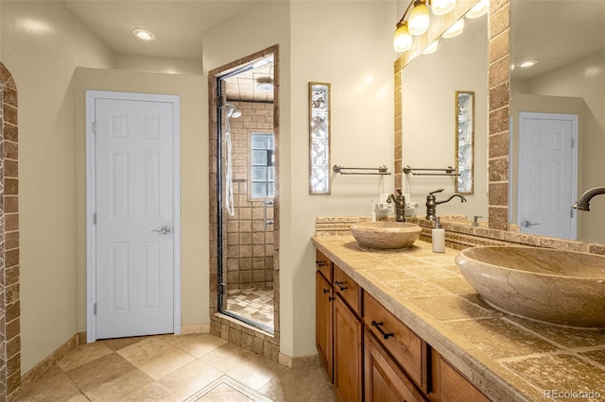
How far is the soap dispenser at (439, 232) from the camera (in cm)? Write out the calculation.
Opposite edges: (438, 216), (438, 253)
Actual size ≈ 18.7 cm
Size in the image = 253 − 216 = 37 px
Focal length ≈ 310 px
Depth = focal length × actual size ÷ size in the image = 310 × 18.7 ÷ 37 = 156.7 cm
